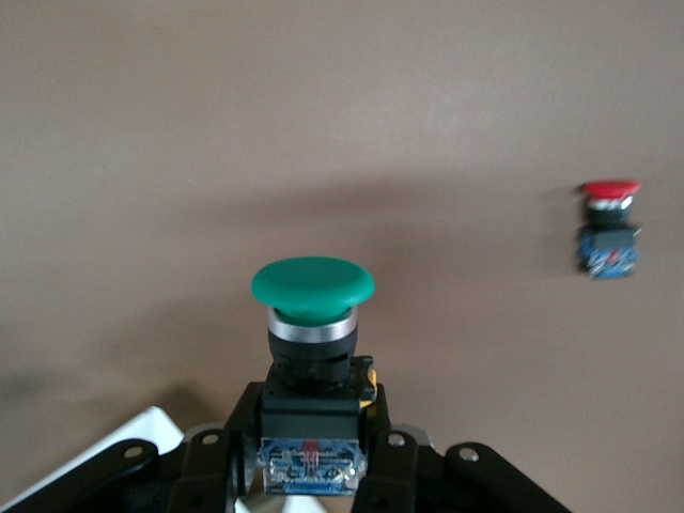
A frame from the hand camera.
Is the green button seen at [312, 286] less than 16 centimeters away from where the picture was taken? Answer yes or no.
yes
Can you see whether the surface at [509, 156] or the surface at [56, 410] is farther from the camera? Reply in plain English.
My answer is the surface at [56, 410].
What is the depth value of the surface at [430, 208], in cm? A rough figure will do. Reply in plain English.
About 37 centimeters.
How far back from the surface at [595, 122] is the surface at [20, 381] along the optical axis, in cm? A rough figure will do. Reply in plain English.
My estimate is 13 centimeters.
